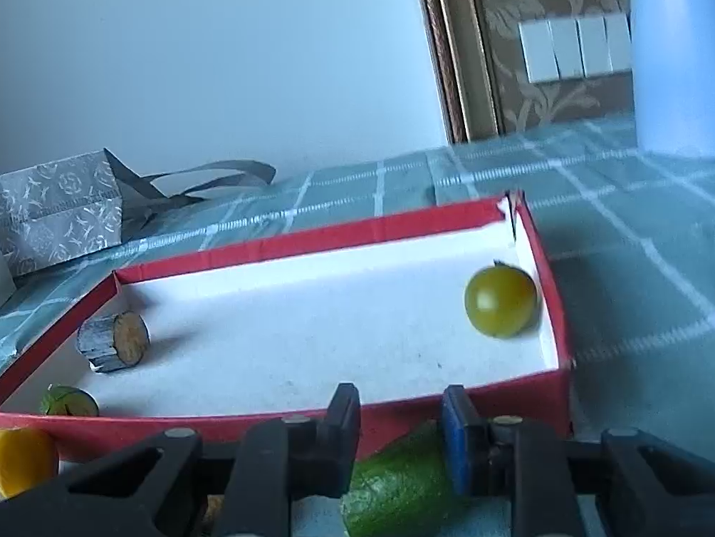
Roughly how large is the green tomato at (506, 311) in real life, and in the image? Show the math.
Physical size ≈ 3.7 cm
Edge pixels: (486, 266), (518, 337)
Size in pixels = √((518 − 486)² + (337 − 266)²) = 78 px
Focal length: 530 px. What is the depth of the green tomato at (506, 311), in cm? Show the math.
Depth = focal length × physical size / size in pixels = 530 × 3.7 / 78 = 25.1 cm
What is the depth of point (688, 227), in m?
0.33
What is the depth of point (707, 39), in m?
0.42
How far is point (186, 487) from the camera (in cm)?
7.6
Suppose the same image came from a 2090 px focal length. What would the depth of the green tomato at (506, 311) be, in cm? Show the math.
Depth = focal length × physical size / size in pixels = 2090 × 3.7 / 78 = 99.1 cm
